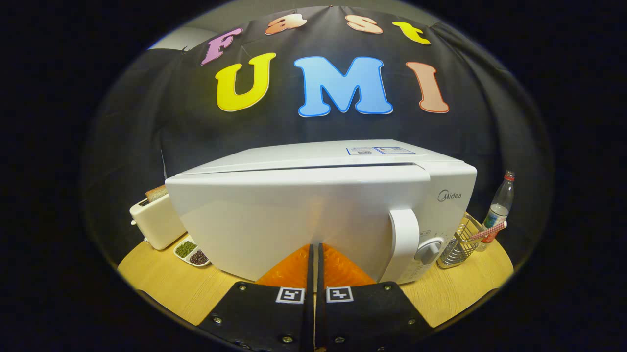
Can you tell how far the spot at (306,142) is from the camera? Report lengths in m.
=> about 0.541 m
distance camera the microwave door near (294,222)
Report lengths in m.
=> about 0.128 m
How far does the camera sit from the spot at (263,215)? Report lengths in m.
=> about 0.130 m
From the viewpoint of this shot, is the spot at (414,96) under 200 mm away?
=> no
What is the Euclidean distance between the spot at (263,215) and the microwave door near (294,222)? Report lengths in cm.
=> about 2.7 cm
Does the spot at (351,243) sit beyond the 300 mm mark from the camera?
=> no
